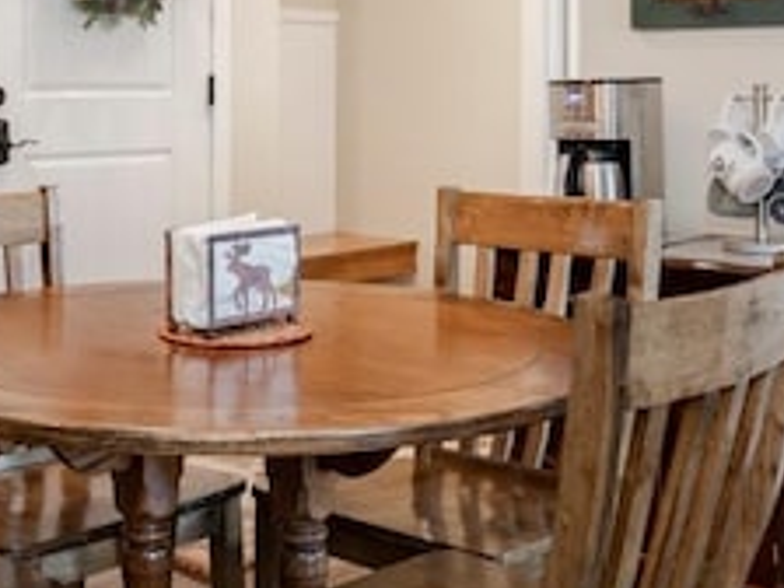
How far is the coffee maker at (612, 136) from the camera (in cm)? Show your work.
Edge pixels: (627, 76), (627, 198)
Physical span ≈ 28.1 cm
Span in the image = 198 - 76 = 122 px
Focal length ≈ 1330 px
Depth = focal length · physical span / span in the image = 1330 · 28.1 / 122 = 306.3 cm
